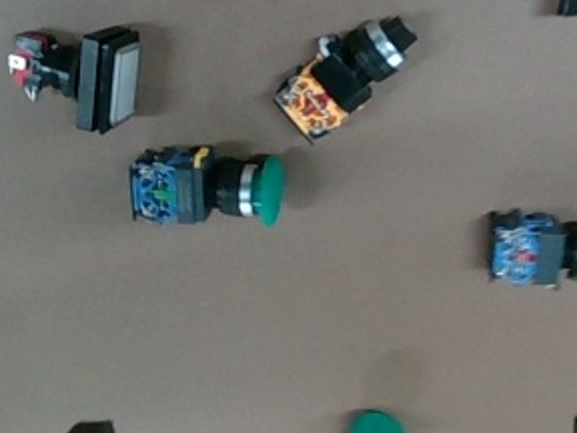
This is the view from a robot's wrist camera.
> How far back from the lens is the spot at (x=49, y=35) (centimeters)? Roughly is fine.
42
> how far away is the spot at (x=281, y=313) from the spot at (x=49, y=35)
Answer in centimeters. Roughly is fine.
21
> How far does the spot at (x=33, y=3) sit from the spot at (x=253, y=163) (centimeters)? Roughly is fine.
14
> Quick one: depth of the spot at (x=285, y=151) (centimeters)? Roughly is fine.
44
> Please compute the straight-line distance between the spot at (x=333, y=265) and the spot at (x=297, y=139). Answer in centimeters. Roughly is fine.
8
